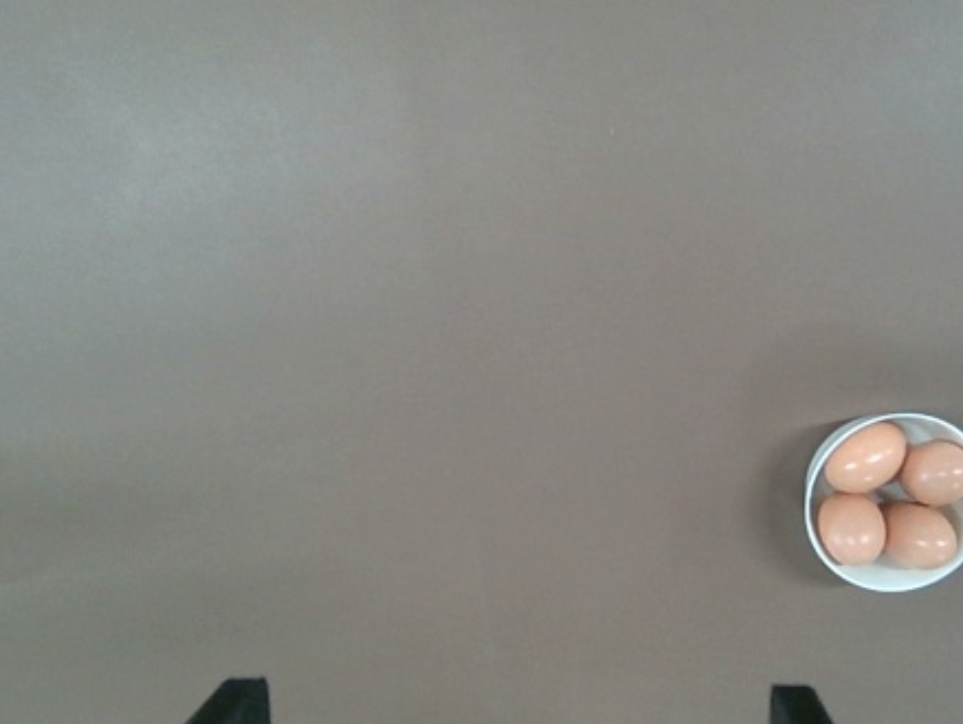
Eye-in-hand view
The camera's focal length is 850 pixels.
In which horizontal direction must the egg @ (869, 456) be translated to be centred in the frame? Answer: Left.
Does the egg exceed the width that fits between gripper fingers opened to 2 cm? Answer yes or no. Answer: Yes.
